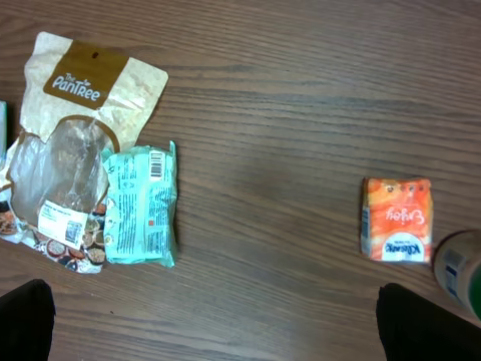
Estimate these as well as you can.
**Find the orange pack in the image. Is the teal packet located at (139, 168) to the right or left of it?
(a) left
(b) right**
a

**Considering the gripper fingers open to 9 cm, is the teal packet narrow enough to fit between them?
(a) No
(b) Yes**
b

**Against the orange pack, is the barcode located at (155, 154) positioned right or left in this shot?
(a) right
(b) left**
b

